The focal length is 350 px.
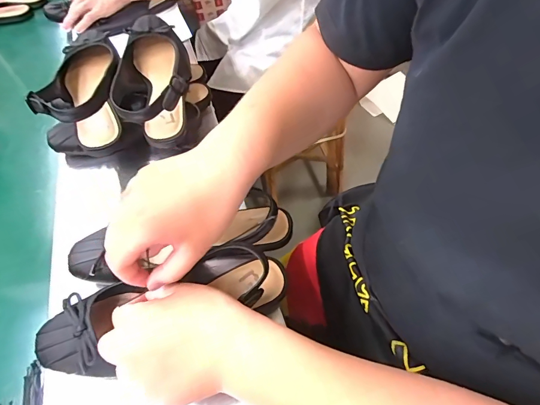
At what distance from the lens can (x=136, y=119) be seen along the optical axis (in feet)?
1.440

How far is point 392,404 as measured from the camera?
23.0 centimetres

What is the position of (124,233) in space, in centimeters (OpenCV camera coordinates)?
(-11.5, 2.4, 27.5)

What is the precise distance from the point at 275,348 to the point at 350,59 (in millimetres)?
306

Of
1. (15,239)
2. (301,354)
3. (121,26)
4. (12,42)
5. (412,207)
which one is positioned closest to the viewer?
(301,354)

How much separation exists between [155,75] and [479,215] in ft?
1.638

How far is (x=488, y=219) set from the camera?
0.247m

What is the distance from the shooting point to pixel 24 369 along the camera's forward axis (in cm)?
37.4

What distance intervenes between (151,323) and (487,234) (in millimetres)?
264

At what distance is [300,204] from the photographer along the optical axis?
1.361m

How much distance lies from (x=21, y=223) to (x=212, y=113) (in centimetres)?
32.8

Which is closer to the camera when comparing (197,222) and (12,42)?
(197,222)

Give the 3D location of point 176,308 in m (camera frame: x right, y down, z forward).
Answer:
(-0.076, 0.087, 0.284)

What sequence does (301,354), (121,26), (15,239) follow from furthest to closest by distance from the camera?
(121,26) > (15,239) > (301,354)

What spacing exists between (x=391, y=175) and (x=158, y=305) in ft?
0.828

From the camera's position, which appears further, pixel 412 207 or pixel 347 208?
pixel 347 208

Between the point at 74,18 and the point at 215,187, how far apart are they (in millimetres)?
654

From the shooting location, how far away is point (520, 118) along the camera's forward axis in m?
0.197

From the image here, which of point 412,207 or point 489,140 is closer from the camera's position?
point 489,140

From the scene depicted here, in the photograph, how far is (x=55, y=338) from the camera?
0.328m

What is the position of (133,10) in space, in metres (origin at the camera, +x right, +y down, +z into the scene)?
(-0.279, -0.393, 0.713)

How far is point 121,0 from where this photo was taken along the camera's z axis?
0.687 m

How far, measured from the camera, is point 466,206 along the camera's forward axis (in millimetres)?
262
